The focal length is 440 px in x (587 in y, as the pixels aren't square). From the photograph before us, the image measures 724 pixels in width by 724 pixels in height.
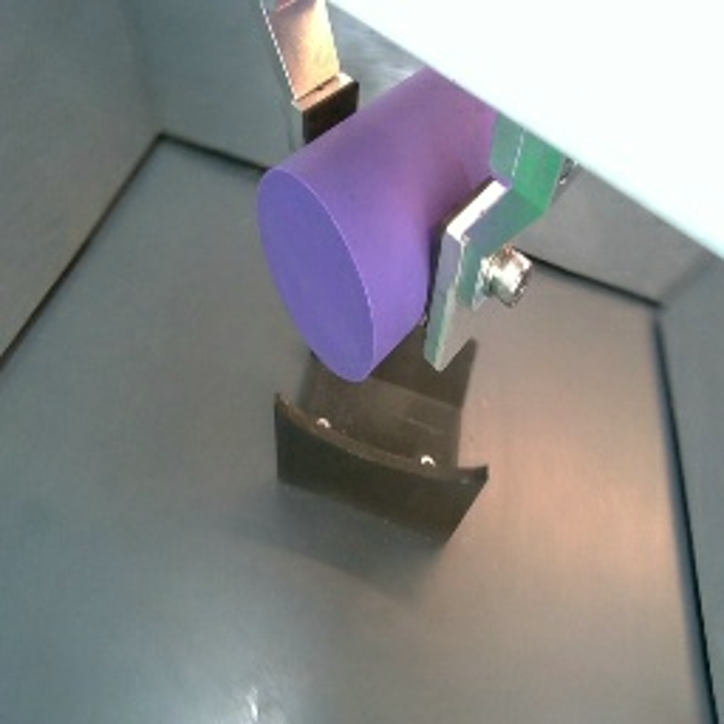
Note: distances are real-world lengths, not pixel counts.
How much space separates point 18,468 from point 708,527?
46.5cm

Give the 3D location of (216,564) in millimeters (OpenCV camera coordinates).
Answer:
(-85, 92, 273)

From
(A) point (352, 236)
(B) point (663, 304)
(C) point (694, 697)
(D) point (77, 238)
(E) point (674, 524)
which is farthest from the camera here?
(B) point (663, 304)

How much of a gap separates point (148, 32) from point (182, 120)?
69mm

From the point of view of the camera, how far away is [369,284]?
0.380ft

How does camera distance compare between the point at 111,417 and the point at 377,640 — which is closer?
the point at 377,640

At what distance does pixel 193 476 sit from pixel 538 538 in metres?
0.24

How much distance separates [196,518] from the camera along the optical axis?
0.929 ft

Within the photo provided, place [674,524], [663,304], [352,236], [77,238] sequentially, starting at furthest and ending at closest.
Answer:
[663,304] > [77,238] > [674,524] > [352,236]

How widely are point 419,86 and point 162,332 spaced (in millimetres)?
265

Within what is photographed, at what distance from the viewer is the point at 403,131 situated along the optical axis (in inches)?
5.17

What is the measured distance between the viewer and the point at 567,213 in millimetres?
410

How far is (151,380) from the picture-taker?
323 mm

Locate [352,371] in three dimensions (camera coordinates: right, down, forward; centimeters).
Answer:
(0.0, 0.2, 14.1)

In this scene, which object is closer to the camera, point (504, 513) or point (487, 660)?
point (487, 660)

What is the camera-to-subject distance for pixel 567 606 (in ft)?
0.93

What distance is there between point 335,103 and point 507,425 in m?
0.25

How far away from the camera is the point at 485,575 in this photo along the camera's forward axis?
288 mm

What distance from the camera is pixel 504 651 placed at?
26.9 cm

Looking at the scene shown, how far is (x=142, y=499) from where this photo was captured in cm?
28.5

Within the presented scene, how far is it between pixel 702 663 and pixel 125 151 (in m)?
0.53

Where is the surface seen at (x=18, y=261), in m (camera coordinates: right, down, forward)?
(-0.247, -0.057, 0.324)

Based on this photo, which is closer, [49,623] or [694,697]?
[49,623]
